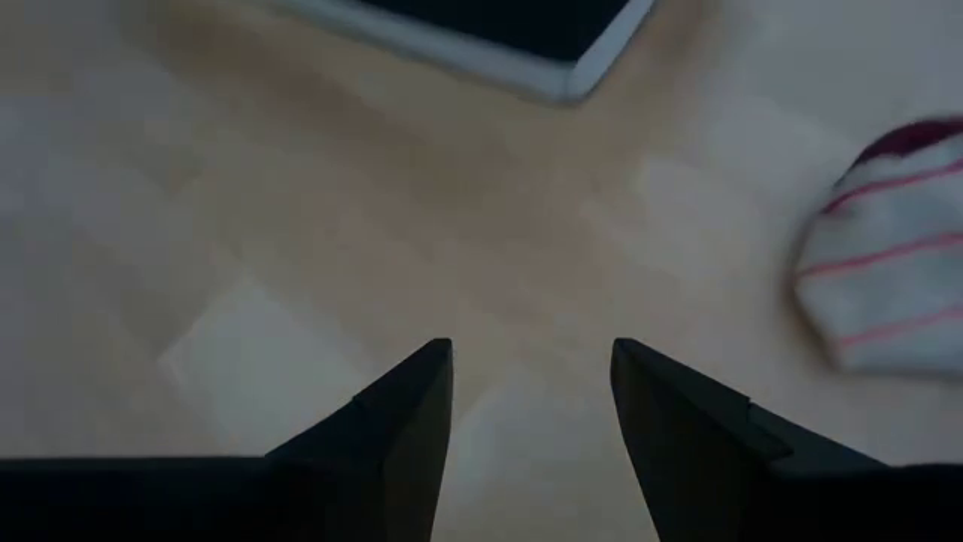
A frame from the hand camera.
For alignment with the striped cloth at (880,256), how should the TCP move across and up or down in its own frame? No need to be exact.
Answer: Right 11 cm / up 1 cm
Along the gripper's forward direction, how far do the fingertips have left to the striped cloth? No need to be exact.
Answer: 5 cm
